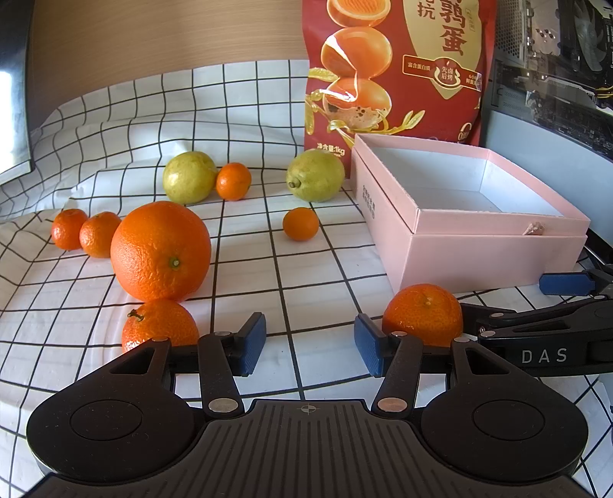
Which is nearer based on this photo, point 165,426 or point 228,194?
point 165,426

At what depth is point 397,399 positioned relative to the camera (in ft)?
0.21

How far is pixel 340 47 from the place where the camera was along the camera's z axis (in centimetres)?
27.5

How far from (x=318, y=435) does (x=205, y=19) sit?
462 millimetres

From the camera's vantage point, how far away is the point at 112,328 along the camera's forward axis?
0.16 meters

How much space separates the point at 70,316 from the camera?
0.16 metres

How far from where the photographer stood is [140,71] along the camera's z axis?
1.007 ft

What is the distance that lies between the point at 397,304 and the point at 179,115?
1.238 feet

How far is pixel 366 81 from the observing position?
29.0 centimetres

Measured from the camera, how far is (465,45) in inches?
9.72

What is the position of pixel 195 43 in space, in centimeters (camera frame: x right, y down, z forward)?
(-15.7, -29.9, 30.6)

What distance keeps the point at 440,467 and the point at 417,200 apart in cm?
30.6

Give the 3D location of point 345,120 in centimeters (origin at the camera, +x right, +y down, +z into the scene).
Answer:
(4.8, -16.3, 32.3)

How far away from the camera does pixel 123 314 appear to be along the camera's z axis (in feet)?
0.56

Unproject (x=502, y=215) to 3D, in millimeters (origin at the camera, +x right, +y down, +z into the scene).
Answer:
(130, -25, 157)

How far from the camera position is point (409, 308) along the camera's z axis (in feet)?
0.45

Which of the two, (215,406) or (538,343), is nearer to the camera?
(215,406)

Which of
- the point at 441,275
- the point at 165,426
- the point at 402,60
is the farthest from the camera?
the point at 402,60

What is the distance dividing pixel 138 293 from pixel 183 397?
0.214ft

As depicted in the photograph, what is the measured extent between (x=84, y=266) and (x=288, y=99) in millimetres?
341

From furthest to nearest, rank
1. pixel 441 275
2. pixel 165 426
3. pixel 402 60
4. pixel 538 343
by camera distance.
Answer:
pixel 402 60, pixel 441 275, pixel 538 343, pixel 165 426

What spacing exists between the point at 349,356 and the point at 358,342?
0.02 meters

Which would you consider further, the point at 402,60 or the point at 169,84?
the point at 169,84
